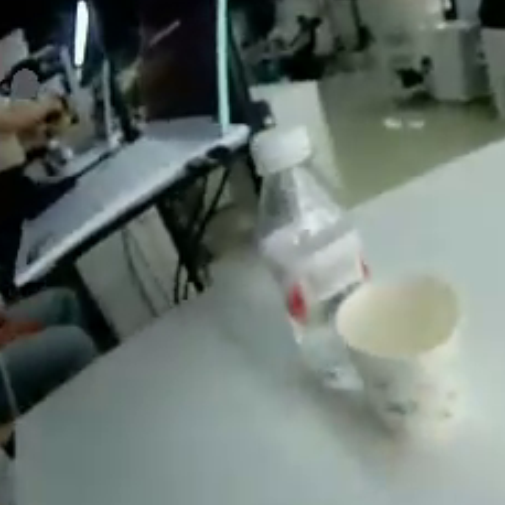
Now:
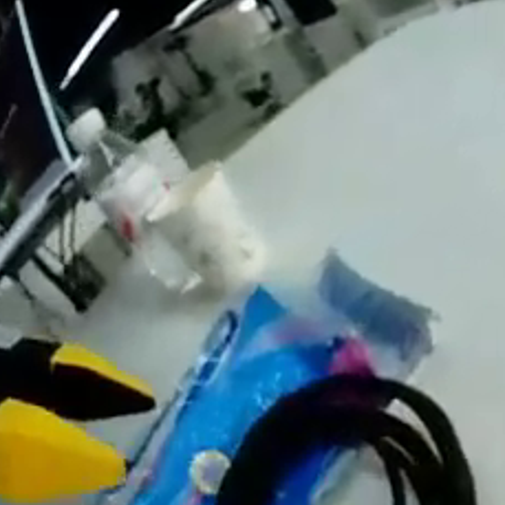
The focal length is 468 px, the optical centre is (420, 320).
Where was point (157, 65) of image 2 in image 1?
[324, 5]
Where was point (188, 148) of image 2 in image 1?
[330, 106]
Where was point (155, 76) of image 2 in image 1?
[318, 15]
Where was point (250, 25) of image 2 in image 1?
[424, 2]
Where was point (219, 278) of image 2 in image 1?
[398, 424]
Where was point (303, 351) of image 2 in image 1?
out of view
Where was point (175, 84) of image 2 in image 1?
[334, 31]
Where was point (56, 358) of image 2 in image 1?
moved
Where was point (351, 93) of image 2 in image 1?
out of view
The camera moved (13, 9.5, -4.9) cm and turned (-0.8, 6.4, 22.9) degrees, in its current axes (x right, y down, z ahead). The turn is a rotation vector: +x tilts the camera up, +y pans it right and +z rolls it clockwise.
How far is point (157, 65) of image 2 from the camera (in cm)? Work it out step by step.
Match in image 1: (324, 5)
Lens distortion: too large to triangulate
Depth by eye: about 362.2 cm
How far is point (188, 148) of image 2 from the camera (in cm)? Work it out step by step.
Match in image 1: (330, 106)
Lens distortion: too large to triangulate
Depth by eye: about 377.8 cm
